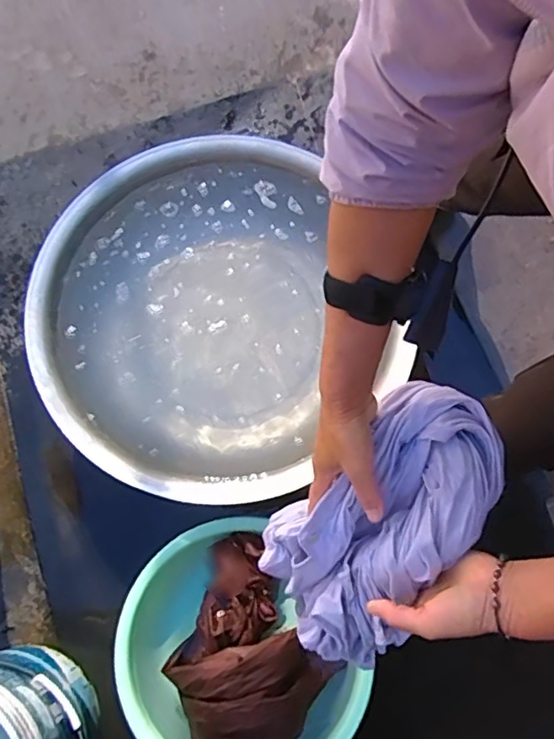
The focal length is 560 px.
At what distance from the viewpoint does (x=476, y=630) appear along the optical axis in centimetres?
43.7

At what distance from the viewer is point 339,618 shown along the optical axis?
51.7cm

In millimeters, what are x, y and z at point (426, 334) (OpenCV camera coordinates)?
(120, -28, 454)

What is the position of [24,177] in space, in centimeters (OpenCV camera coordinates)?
(-55.0, -41.9, 122.7)

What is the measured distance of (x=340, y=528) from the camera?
20.49 inches

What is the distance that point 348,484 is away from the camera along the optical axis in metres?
0.515

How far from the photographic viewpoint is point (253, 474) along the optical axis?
922 mm

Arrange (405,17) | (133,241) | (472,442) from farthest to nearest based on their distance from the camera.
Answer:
(133,241)
(472,442)
(405,17)

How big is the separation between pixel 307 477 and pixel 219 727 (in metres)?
0.379

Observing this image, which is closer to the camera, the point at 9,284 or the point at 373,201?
the point at 373,201

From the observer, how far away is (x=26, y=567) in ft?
3.336

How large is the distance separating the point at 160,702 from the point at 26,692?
20.4 centimetres

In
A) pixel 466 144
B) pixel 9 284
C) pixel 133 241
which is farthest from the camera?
pixel 9 284

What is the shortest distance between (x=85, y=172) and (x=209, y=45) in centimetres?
42.9

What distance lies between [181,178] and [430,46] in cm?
86.5

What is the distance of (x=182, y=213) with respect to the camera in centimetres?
105.9

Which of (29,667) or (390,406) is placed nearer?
(390,406)

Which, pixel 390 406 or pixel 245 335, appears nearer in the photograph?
pixel 390 406

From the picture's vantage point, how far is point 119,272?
103.2cm

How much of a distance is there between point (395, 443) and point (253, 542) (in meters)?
0.487

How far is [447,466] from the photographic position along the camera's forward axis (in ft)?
1.550

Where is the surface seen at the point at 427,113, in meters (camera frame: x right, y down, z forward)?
(0.082, -0.140, 0.308)

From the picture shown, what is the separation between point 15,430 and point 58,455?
0.311ft
